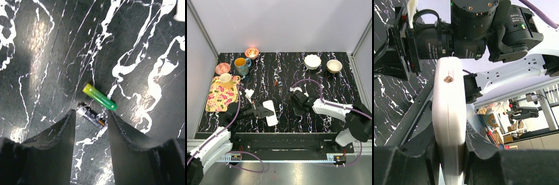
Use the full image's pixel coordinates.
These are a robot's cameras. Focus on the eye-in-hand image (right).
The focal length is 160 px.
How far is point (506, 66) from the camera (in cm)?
46.7
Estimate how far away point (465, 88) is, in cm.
50.4
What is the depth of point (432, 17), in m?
0.704
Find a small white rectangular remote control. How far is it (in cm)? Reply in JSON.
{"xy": [449, 122], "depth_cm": 7.4}
